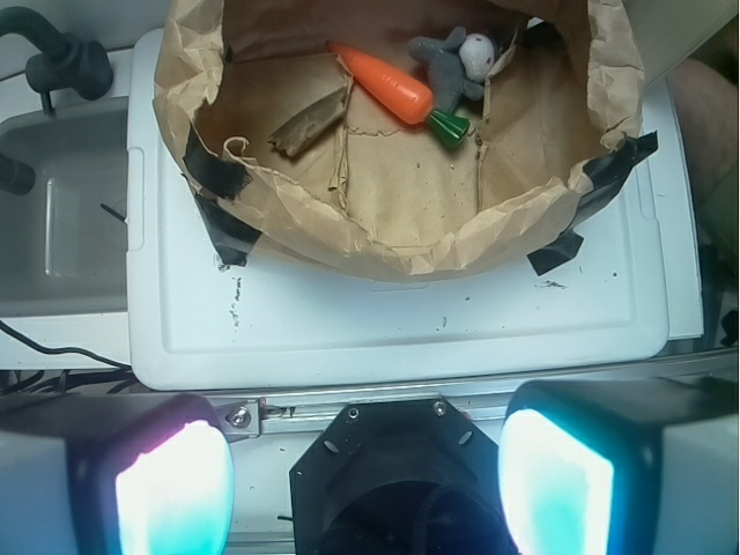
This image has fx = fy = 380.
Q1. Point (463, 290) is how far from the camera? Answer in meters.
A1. 0.310

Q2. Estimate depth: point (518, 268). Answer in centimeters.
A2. 31.1

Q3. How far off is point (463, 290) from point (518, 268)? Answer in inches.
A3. 2.0

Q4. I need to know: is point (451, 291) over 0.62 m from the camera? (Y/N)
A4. N

